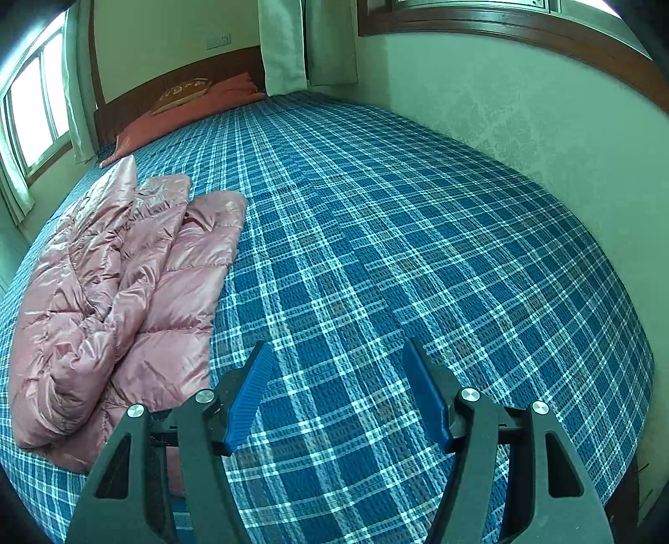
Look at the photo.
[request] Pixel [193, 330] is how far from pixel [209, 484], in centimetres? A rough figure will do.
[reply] Around 18 cm.
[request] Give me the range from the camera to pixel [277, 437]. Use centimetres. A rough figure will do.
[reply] 14 cm or so.
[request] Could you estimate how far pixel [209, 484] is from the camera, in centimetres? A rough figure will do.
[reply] Maybe 4 cm.
